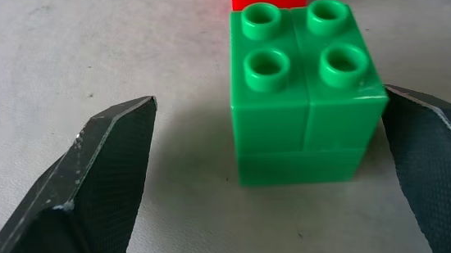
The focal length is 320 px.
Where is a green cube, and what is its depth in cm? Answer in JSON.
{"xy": [309, 97], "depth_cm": 6.8}
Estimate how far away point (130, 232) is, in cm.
7.7
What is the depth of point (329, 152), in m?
0.080
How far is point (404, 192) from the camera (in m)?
0.083
